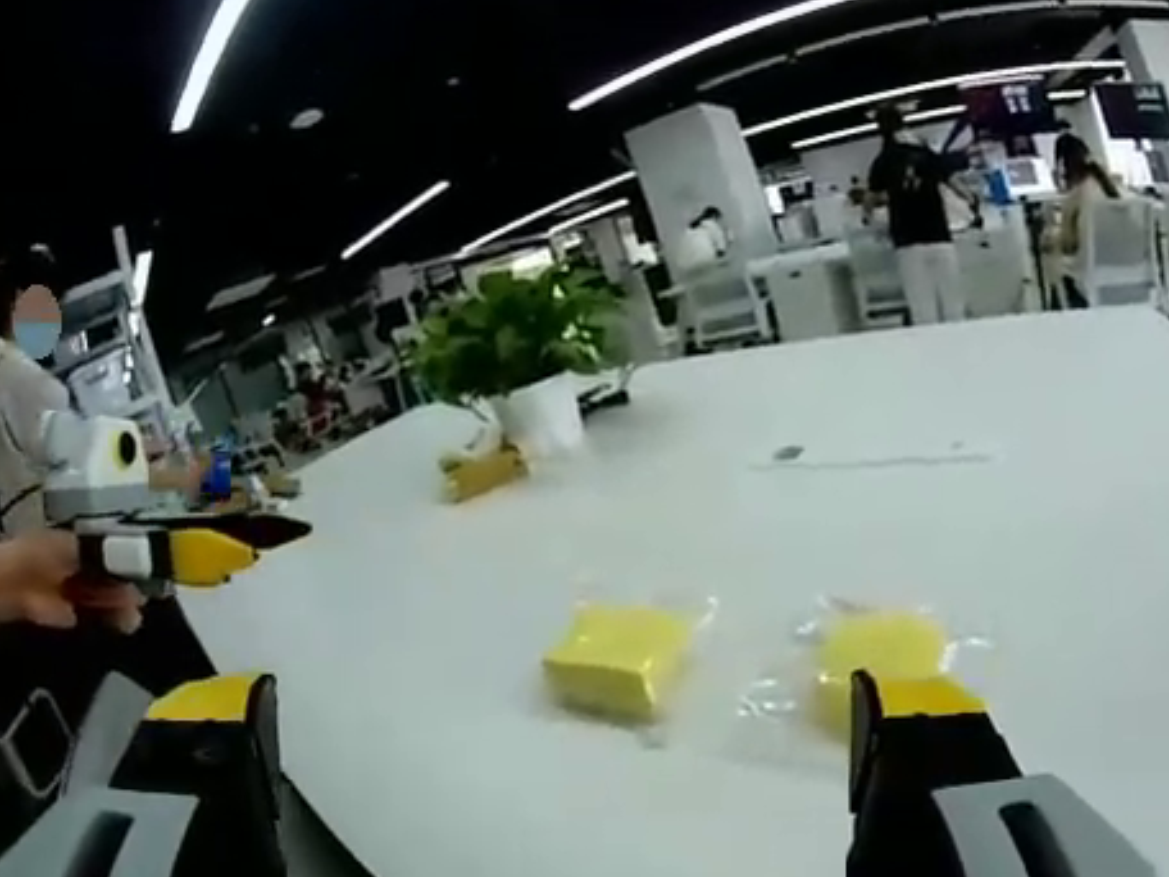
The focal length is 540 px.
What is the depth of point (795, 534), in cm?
46.1
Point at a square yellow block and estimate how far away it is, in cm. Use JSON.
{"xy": [619, 662], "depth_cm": 33.0}
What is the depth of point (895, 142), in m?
2.055
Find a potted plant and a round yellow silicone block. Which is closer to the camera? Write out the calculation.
Potted plant: pixel (498, 347), depth: about 80.1 cm
Round yellow silicone block: pixel (893, 644), depth: about 25.0 cm
Depths: 25.0 < 80.1
Closer: round yellow silicone block
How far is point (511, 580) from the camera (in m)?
0.564
